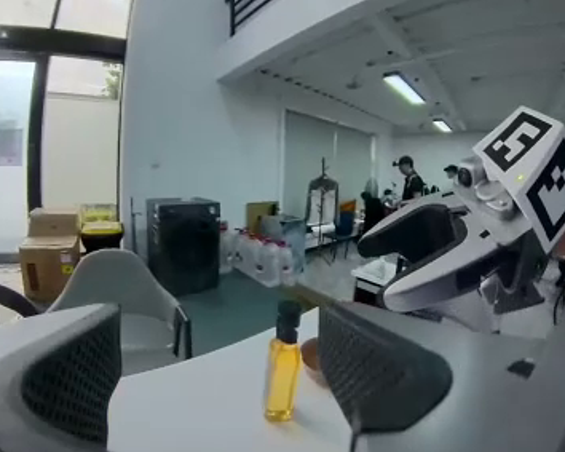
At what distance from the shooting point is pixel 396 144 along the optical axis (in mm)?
6663

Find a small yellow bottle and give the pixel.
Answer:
[281,366]

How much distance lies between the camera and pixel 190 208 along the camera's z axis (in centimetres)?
220.2

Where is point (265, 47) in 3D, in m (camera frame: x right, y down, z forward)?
(-0.109, -2.012, 2.317)

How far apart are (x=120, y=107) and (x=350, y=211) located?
5316 millimetres

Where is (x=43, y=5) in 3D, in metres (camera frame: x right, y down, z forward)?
(-3.009, -2.876, 1.388)

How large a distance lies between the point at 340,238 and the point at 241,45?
452.4cm

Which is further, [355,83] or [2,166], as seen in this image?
[355,83]

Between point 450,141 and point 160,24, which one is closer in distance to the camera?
point 160,24

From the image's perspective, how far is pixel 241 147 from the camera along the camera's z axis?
12.155 feet

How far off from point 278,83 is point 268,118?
0.735 metres

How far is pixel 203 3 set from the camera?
8.909 ft

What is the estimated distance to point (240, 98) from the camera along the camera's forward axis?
3509 millimetres

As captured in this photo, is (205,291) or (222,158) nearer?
(205,291)

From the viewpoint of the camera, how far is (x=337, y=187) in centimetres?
495.3

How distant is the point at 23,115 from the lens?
5.593 ft

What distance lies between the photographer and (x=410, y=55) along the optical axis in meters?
2.433

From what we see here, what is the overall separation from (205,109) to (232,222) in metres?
1.824
